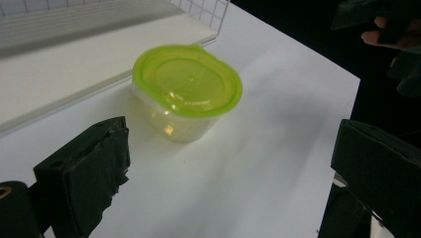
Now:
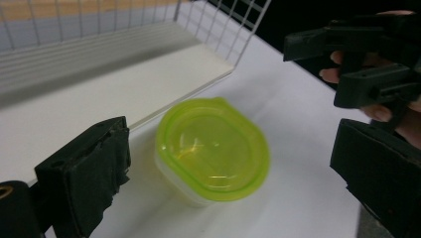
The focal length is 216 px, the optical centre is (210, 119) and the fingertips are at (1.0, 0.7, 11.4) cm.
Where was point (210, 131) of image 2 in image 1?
[187, 71]
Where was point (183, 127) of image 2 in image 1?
[160, 67]
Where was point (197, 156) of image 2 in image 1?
[174, 88]
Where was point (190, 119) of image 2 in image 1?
[166, 61]
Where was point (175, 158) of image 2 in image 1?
[151, 87]
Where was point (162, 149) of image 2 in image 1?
[139, 80]
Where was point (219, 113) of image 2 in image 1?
[194, 57]
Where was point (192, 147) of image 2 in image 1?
[169, 82]
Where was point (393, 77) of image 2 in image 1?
out of view
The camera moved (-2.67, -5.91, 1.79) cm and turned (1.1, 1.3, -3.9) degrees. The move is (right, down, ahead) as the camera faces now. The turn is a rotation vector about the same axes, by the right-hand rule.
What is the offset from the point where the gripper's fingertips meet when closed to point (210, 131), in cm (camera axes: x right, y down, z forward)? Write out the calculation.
Match in image 1: (187, 71)
Lens distortion: small
Corrected for the turn = (187, 71) rotated by (-1.1, -1.3, 3.9) degrees = (185, 74)
Shift in y = 74 - 131 = -57 px
Pixels from centre = 74 - 119 = -45 px
Depth = (focal length * move down - pixels from centre * move ahead) / shift = (216 * (-5.91) - (-45) * 1.79) / (-57) = (-1276.56 - (-80.55)) / (-57) = -1196.01 / (-57) = 21.0 cm
Right of the camera = (x - centre x) * depth / focal length = (210 - 210) * 21.0 / 216 = 0.0 cm
Down from the camera = (y - centre y) * depth / focal length = (131 - 119) * 21.0 / 216 = 1.2 cm
Offset = (right, down, depth) - fingertips = (0.0, 1.2, 21.0) - (1.0, 0.7, 11.4) = (-1.0, 0.5, 9.6) cm
Would closing now pinch that exact spot? no
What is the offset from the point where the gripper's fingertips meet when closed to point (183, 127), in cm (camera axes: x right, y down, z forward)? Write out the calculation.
Match in image 1: (160, 67)
Lens distortion: small
Corrected for the turn = (160, 67) rotated by (-1.1, -1.3, 3.9) degrees = (159, 68)
Shift in y = 68 - 127 = -59 px
Pixels from centre = 68 - 119 = -51 px
Depth = (focal length * move down - pixels from centre * move ahead) / shift = (216 * (-5.91) - (-51) * 1.79) / (-59) = (-1276.56 - (-91.29)) / (-59) = -1185.27 / (-59) = 20.1 cm
Right of the camera = (x - centre x) * depth / focal length = (183 - 210) * 20.1 / 216 = -2.5 cm
Down from the camera = (y - centre y) * depth / focal length = (127 - 119) * 20.1 / 216 = 0.7 cm
Offset = (right, down, depth) - fingertips = (-2.5, 0.7, 20.1) - (1.0, 0.7, 11.4) = (-3.5, 0.0, 8.7) cm
Would closing now pinch that exact spot? no
